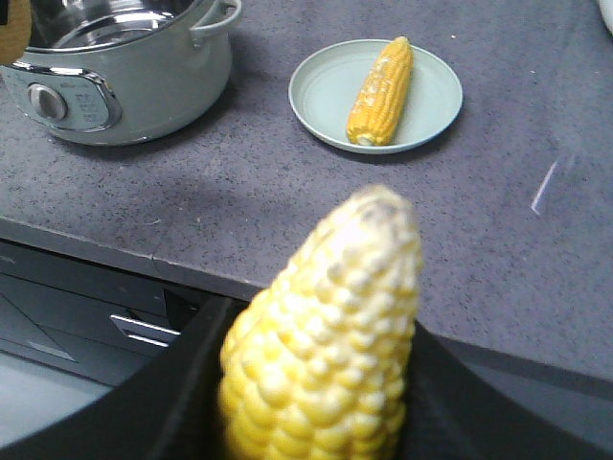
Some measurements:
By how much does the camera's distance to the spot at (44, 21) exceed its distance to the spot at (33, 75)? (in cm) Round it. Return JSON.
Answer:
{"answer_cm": 18}
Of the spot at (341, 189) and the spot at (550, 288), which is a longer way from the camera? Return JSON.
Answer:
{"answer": "spot at (341, 189)"}
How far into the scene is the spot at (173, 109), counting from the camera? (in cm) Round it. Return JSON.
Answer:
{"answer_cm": 52}
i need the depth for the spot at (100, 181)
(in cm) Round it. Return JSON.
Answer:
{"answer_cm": 52}
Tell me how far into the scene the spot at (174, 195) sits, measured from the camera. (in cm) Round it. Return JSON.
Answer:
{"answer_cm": 50}
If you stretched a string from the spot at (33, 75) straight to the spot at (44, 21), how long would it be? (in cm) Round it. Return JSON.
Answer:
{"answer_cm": 23}
